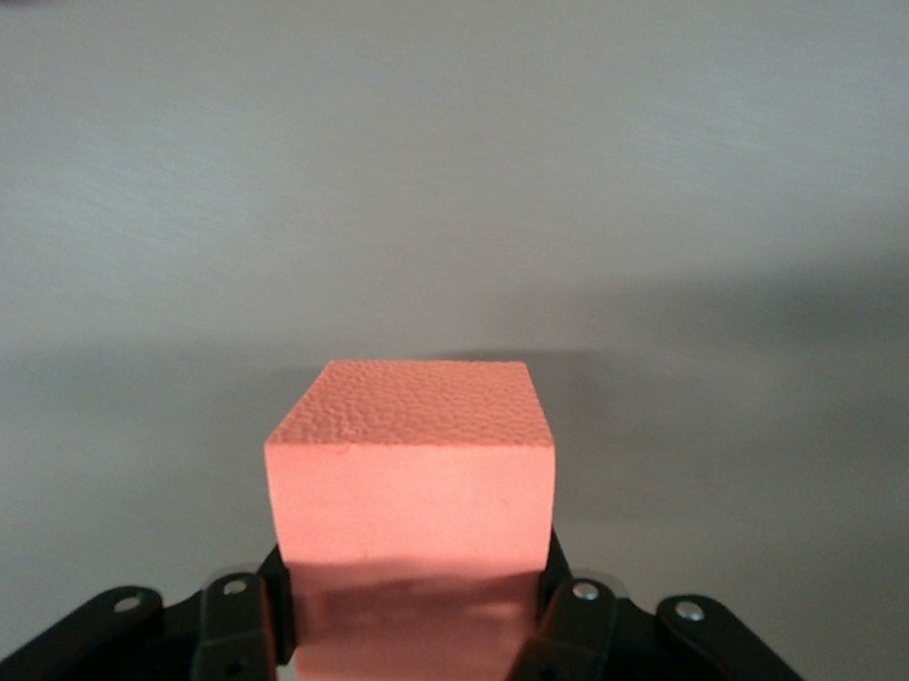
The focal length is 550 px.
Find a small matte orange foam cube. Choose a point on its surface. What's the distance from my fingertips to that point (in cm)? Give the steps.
Where the fingertips would meet: pixel (424, 554), depth ≈ 16.4 cm
Small matte orange foam cube: pixel (412, 468), depth ≈ 11.3 cm
Forward = object depth - fingertip depth = 11.3 - 16.4 = -5.1 cm
Right of the fingertips ≈ 0.1 cm
Down from the fingertips ≈ -3.7 cm
Straight-line distance = √(forward² + right² + down²) = √((-5.1)² + 0.1² + (-3.7)²) = 6.3 cm
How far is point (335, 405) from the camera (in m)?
0.132
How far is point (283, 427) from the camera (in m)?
0.118
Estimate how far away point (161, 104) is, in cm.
20.2
